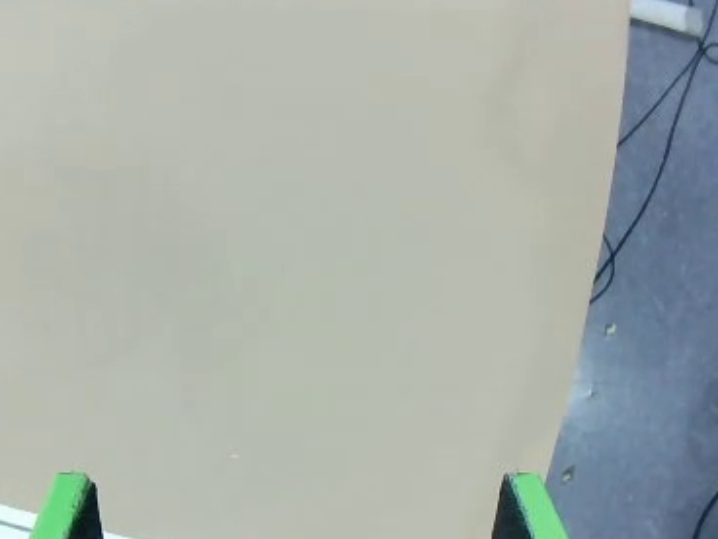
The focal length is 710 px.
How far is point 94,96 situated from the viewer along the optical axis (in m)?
0.559

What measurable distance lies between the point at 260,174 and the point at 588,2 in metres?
0.314

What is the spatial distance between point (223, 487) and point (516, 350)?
0.914ft

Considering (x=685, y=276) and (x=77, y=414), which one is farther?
(x=685, y=276)

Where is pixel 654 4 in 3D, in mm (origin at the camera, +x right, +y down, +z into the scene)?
(662, -582, 1402)

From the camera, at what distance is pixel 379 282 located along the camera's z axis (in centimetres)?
57.4

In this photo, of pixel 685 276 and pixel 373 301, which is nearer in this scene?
pixel 373 301

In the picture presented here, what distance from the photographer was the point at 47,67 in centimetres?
55.6

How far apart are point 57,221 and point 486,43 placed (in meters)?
0.391

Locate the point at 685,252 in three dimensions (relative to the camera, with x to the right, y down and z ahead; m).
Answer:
(0.735, -0.044, 1.476)

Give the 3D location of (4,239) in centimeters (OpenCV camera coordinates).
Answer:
(-31.1, -3.0, 57.0)

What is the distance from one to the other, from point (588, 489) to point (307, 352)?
3.910ft

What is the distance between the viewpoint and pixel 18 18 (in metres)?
0.551

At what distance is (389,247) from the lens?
1.873ft

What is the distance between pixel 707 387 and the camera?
150.1cm

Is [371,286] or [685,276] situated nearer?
[371,286]

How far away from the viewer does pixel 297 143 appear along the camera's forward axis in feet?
1.847

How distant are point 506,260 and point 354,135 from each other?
15.9 cm

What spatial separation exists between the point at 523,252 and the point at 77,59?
0.410 m

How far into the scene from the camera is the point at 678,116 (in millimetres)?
1445

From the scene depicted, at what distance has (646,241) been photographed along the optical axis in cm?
147.5
